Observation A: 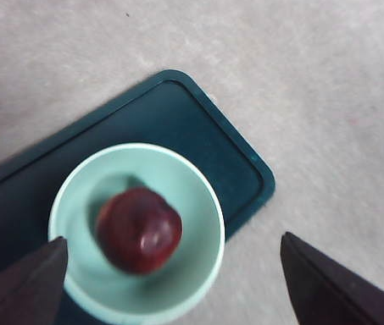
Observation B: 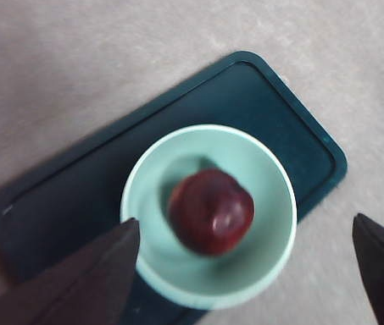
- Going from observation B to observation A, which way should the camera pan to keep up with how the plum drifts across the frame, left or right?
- Left.
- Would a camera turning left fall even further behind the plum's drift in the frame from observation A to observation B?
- Yes.
